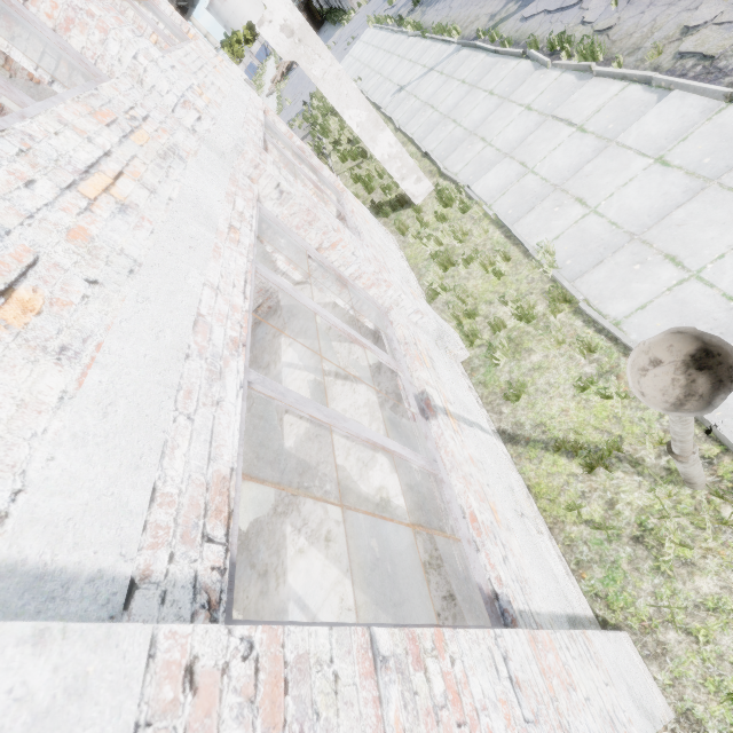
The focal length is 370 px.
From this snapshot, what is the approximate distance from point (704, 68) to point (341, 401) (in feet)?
24.9

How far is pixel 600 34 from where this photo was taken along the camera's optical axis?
762 centimetres

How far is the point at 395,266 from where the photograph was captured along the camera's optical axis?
717 cm

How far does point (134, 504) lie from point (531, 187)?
8.02 meters

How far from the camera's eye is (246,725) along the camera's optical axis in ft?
2.78

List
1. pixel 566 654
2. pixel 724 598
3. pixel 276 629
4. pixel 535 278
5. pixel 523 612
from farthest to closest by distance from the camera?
pixel 535 278 → pixel 724 598 → pixel 523 612 → pixel 566 654 → pixel 276 629

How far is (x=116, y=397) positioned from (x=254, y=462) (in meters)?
6.18

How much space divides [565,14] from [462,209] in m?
5.86

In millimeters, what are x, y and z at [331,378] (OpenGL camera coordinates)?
(-626, -216, -6570)

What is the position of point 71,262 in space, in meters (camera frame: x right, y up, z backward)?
(-1.21, 0.43, -1.50)

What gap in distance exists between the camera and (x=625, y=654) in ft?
10.1

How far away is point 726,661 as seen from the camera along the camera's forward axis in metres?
3.00

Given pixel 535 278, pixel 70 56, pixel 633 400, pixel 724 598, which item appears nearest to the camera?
pixel 70 56

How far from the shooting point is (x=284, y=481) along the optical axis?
20.2 ft

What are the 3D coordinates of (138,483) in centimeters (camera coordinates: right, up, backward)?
(-74, -38, -118)

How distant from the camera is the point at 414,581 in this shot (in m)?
3.85

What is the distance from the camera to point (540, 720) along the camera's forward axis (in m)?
1.67

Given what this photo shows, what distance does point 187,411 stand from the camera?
1.49 metres

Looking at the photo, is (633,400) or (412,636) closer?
(412,636)

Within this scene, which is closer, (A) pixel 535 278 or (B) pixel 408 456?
(B) pixel 408 456

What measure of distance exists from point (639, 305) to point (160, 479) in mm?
5572

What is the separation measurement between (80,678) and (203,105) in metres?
4.18

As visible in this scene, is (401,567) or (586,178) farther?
(586,178)
